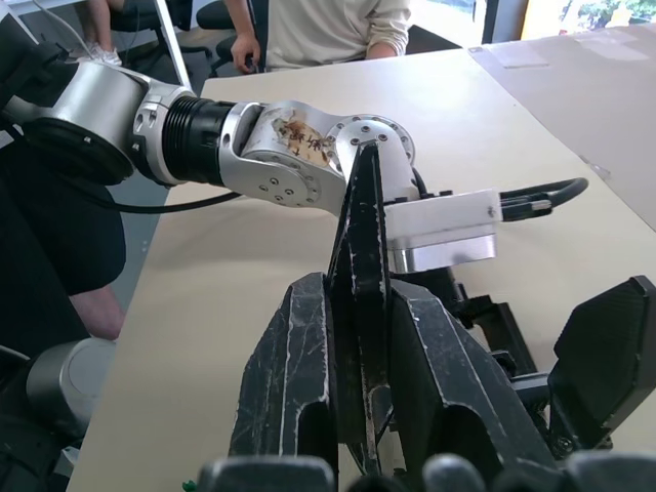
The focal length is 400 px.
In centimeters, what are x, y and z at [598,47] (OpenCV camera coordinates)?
(37.2, -26.7, 54.0)

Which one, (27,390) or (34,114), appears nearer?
(34,114)

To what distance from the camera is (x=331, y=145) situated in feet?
0.792

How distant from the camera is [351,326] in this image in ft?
0.290

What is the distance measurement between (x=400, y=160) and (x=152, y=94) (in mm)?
163

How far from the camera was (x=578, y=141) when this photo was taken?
369 mm

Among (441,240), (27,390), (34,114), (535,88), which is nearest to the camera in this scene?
(441,240)

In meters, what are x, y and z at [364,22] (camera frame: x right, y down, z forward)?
(0.090, -0.548, 0.986)

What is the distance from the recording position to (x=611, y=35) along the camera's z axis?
0.570m

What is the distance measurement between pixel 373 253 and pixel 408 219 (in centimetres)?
6.2

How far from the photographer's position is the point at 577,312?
119 mm

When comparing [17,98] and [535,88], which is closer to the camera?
[17,98]

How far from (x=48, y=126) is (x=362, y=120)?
0.188 metres

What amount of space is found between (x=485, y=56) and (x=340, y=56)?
1.793 feet

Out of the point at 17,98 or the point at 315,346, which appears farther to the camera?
the point at 17,98

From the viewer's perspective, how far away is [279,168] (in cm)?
23.9

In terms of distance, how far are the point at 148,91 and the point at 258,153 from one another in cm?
9.1

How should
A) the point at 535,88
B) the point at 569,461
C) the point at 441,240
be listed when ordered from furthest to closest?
the point at 535,88
the point at 441,240
the point at 569,461

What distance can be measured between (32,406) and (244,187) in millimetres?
287

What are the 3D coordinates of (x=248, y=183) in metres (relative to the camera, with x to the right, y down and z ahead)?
(-0.051, -0.037, 0.254)

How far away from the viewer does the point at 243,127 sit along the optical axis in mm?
246

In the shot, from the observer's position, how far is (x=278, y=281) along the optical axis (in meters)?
0.283

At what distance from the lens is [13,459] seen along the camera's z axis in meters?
0.302
